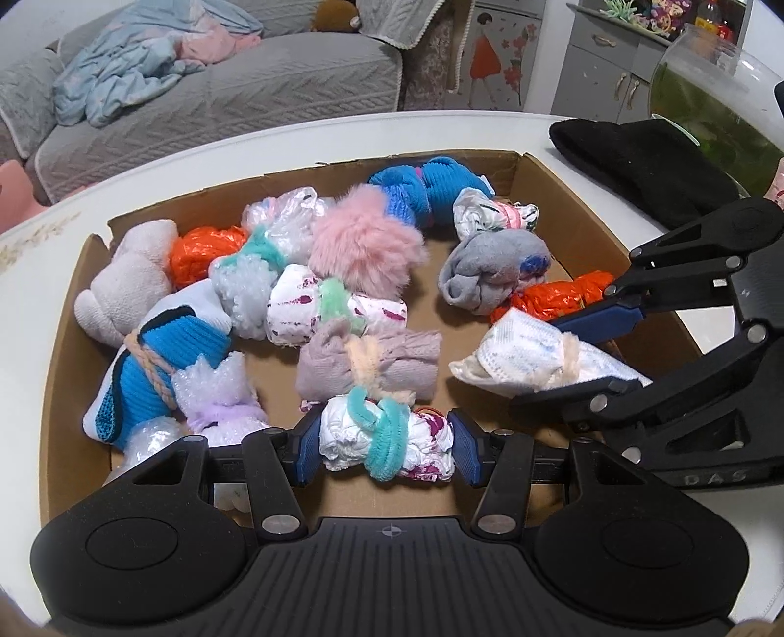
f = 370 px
The pink fluffy ball is approximately 0.056 metres in width.
